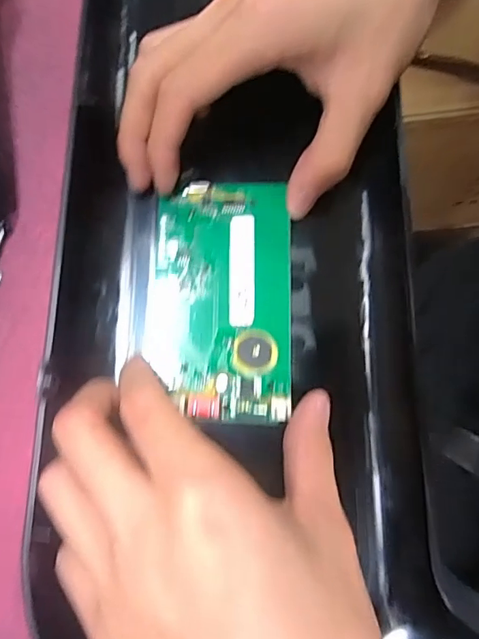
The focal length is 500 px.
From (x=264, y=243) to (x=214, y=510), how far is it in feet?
0.41

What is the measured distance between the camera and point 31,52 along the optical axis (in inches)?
10.42

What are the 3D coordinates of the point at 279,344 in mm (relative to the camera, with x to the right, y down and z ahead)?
(15, 10, 220)

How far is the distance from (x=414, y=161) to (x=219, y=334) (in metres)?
0.45

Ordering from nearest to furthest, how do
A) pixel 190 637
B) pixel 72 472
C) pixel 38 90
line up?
pixel 190 637, pixel 72 472, pixel 38 90

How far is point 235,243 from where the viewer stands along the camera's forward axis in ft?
0.76

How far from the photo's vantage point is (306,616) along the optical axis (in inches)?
5.35

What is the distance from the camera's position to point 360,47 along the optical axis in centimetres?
20.1

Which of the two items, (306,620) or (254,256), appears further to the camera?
(254,256)

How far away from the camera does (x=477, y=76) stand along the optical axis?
1.705ft

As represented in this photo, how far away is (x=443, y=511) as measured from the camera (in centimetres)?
37.1

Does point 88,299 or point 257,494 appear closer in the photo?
point 257,494

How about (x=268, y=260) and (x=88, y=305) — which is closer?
(x=268, y=260)

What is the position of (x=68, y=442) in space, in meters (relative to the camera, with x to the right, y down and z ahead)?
(-0.059, 0.042, 0.167)

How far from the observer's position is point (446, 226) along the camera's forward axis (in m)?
0.78

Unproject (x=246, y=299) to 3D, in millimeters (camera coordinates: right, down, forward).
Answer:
(2, -9, 223)

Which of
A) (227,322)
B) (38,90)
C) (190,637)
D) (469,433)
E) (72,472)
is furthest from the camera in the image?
(469,433)

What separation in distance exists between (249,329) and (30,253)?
0.376ft

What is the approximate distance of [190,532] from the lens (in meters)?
0.14

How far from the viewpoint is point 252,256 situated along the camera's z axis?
0.751 feet

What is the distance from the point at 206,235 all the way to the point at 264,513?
0.13 m

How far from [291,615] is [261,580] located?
0.035 feet

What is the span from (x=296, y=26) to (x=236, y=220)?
80 mm
